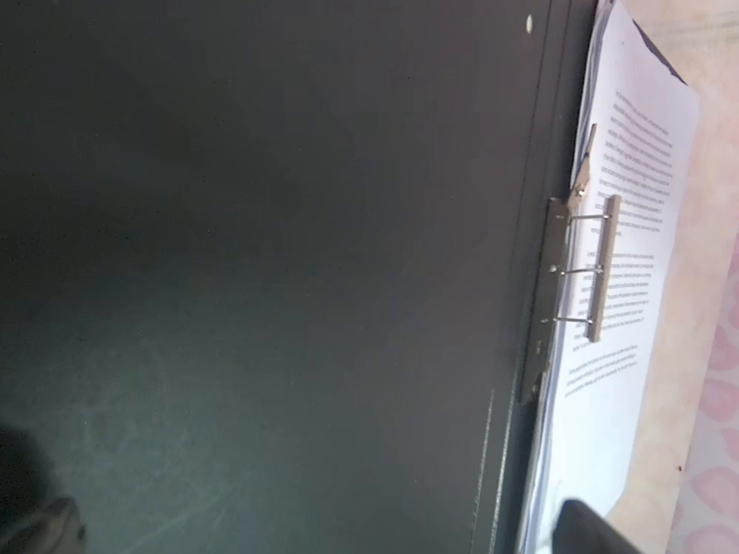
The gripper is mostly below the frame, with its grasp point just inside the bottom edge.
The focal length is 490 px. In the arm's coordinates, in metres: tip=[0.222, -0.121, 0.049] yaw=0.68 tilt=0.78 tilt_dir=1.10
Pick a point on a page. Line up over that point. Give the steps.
Page: pixel (642, 107)
Where the gripper would land: (212, 452)
Error right in the image ≈ 0.298 m
Error up in the image ≈ 0.093 m
Image right, in the arm's axes = (cos(yaw), sin(yaw)) = (cos(0.68), sin(0.68)) = (0.778, 0.629)
Image up, in the arm's axes = (-sin(yaw), cos(yaw)) = (-0.629, 0.778)
Move = error right · image right + error up · image up = 0.298 · (0.778, 0.629) + 0.093 · (-0.629, 0.778) = (0.173, 0.260) m
Goal = tip + move = (0.222, -0.121) + (0.173, 0.260) = (0.395, 0.139) m
Distance to move = √(0.173² + 0.260²) = 0.312 m
Lined up before the move (within 0.02 m)? 0.312 ≥ 0.02, so no
